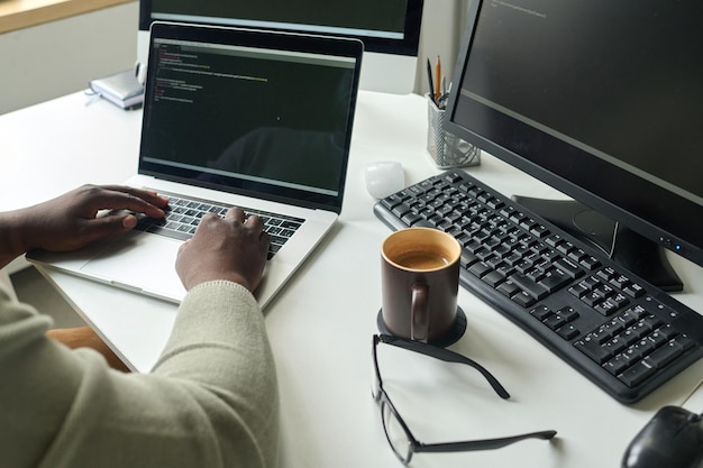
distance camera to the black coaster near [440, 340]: 106.5cm
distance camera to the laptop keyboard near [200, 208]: 128.4cm
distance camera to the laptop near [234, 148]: 130.9cm
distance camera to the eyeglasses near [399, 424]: 97.5cm
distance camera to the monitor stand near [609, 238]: 118.0cm
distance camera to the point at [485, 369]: 101.3cm
